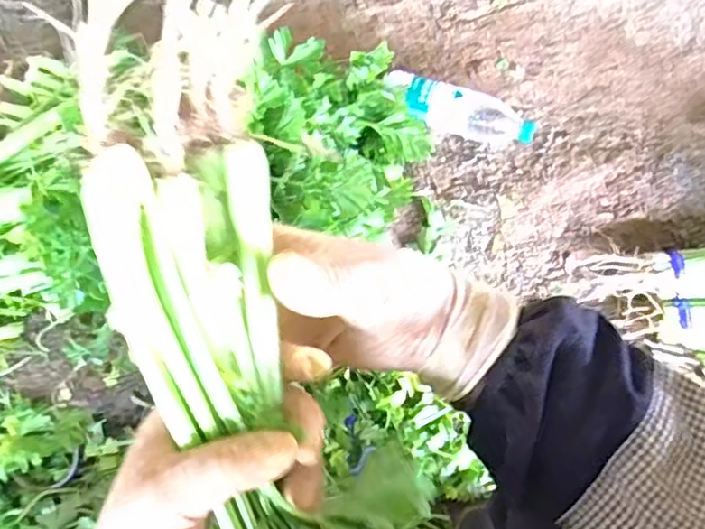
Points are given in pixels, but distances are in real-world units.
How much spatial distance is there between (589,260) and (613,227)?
6.5cm

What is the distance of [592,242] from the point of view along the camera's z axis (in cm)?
83.1

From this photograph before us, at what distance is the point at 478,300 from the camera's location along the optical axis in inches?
12.09

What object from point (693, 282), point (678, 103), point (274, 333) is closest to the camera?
point (274, 333)

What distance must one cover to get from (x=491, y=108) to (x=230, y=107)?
2.371ft

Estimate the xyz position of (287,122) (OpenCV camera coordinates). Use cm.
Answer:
(-6.7, -14.8, 66.4)

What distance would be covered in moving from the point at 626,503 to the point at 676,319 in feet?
1.924

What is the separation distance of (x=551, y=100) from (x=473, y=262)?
13.14 inches

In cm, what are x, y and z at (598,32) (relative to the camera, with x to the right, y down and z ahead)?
(42.6, -40.0, 106.8)

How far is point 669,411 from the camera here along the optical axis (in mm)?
283

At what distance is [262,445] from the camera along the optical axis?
0.255 m

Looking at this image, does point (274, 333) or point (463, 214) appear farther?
point (463, 214)

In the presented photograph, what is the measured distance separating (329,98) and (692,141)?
0.551 metres

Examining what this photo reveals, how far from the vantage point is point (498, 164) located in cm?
90.0

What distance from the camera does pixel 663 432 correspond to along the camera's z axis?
27.5cm

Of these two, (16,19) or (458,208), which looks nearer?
(458,208)

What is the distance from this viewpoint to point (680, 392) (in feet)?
0.955

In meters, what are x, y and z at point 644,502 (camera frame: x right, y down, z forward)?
(0.133, 0.108, 0.267)

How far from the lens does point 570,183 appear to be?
87.3 cm

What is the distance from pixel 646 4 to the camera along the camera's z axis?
1.103 m

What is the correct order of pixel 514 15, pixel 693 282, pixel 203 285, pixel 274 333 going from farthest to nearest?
pixel 514 15, pixel 693 282, pixel 274 333, pixel 203 285

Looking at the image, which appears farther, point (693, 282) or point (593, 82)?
point (593, 82)

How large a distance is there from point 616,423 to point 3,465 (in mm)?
694
